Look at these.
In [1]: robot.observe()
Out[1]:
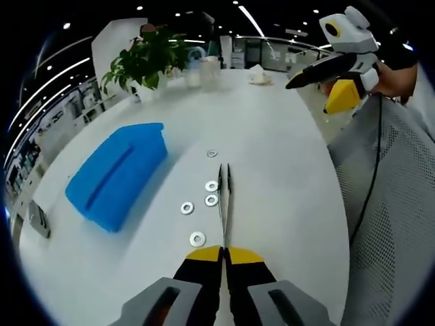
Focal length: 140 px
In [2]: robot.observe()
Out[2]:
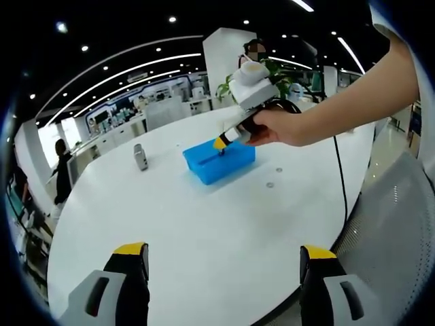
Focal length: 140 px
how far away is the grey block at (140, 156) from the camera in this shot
16.2 inches
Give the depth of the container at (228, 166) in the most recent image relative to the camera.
13.3 inches
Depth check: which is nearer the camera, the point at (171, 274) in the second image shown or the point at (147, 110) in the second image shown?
The point at (171, 274) in the second image shown
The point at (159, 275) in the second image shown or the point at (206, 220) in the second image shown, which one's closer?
The point at (159, 275) in the second image shown
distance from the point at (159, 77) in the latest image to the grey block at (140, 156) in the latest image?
190.3 inches
